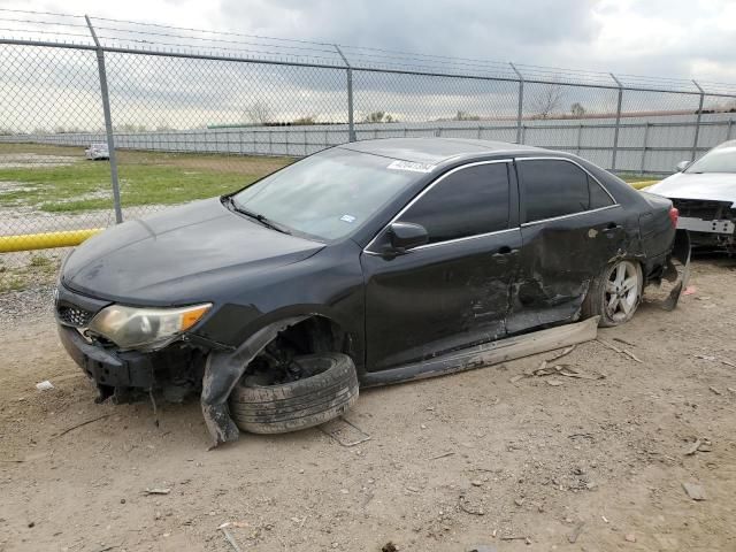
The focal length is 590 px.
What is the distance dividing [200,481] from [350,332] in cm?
117

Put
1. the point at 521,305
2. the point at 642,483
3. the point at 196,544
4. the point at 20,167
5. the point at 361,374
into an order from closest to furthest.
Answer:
the point at 196,544 < the point at 642,483 < the point at 361,374 < the point at 521,305 < the point at 20,167

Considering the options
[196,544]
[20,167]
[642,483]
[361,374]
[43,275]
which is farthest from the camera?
[20,167]

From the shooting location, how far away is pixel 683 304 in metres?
6.18

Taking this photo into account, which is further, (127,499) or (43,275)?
(43,275)

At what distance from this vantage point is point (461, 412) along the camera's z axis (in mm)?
3785

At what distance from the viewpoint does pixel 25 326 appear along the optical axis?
5.14 meters

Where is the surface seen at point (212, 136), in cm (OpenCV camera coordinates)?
(-519, -466, 1977)

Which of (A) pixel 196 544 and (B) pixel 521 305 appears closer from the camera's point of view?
(A) pixel 196 544

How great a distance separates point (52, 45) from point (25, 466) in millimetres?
4329

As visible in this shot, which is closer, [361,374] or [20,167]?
[361,374]

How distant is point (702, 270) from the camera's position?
7.63m

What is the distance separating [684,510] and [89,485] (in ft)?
9.66

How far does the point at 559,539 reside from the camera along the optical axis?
8.76ft

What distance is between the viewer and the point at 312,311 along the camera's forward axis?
338cm

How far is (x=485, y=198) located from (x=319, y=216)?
4.01 feet

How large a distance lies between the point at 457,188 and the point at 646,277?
2522 millimetres

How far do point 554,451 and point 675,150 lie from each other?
19.2 m

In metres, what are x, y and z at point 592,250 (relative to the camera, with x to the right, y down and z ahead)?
(1.85, -0.21, 4.87)

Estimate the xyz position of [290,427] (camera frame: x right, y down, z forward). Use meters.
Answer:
(-0.43, 0.84, 3.30)

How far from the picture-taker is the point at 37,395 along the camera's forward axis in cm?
386

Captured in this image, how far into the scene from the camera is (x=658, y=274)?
5715 mm

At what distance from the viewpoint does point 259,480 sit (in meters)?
3.02
